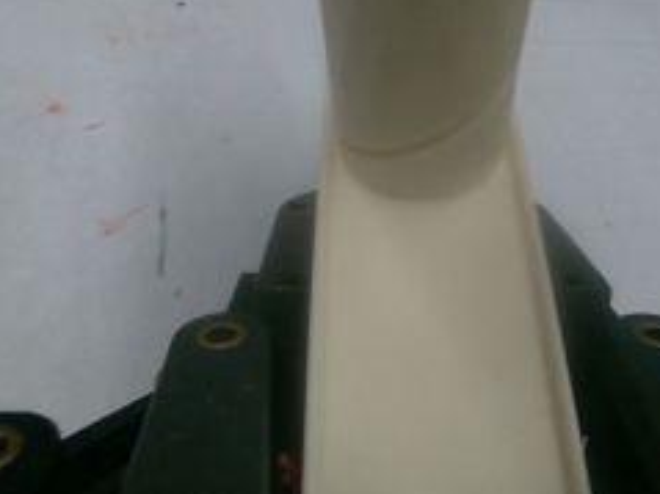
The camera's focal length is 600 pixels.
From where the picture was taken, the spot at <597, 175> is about 20 centimeters away.
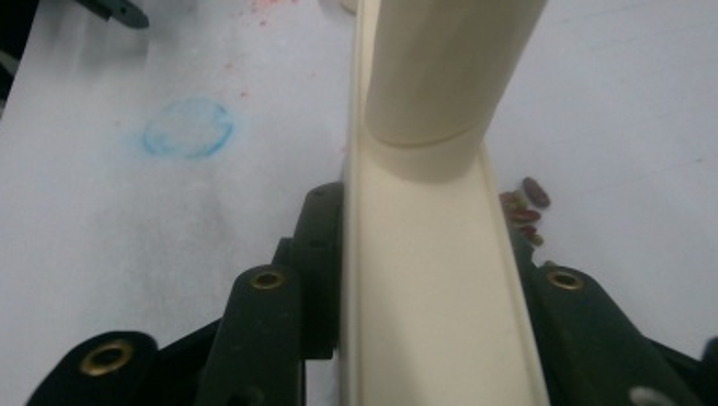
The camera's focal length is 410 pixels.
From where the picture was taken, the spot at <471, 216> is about 8 centimeters away.
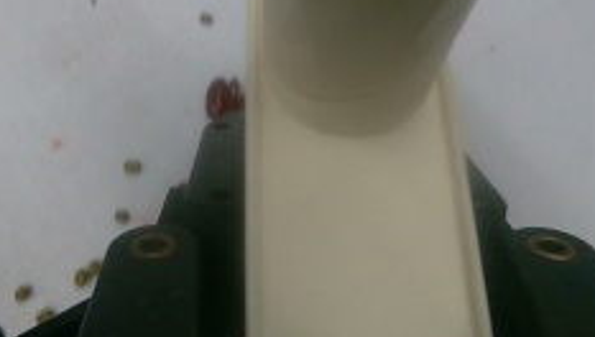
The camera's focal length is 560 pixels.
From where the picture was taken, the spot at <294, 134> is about 8 centimeters away.
